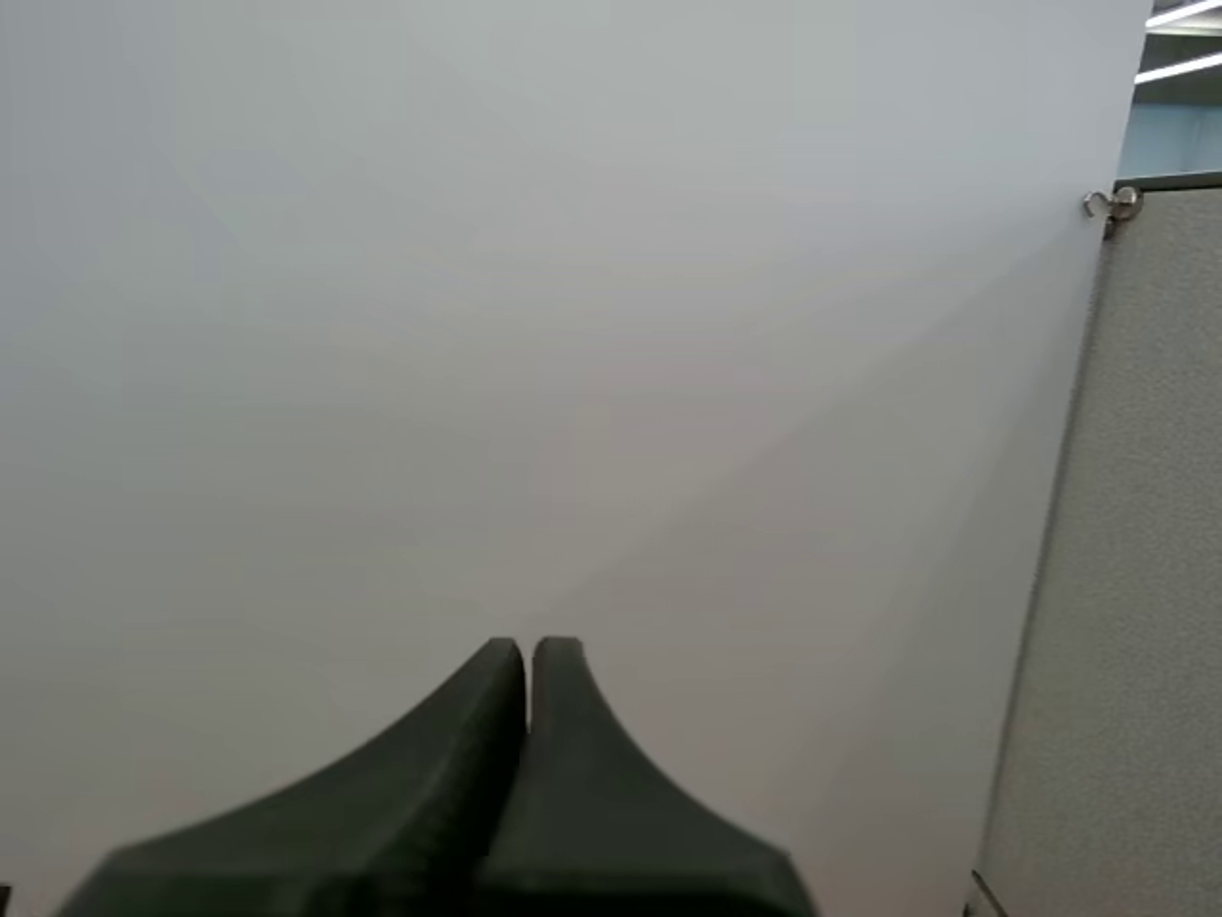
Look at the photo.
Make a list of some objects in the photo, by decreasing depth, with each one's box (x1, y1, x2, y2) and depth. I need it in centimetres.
- gray cubicle partition: [980, 176, 1222, 917]; 52.2 cm
- white board: [0, 0, 1146, 917]; 48.3 cm
- metal hook: [1083, 191, 1115, 218]; 47.7 cm

